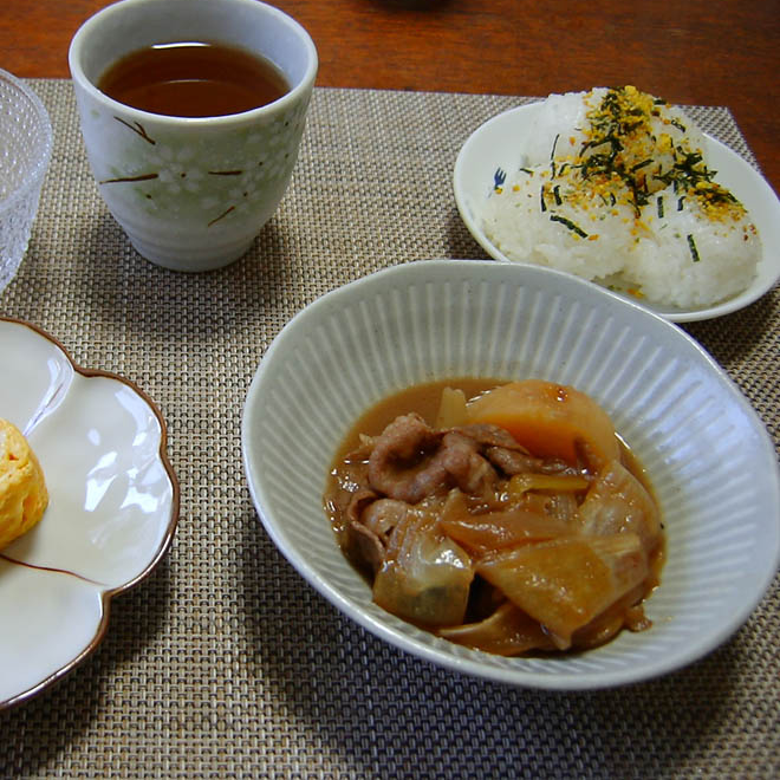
- the white rice est. width (inches): 4
- the brown tea in cup camera range (inches): 14
- the white rice distance from lens (inches): 15
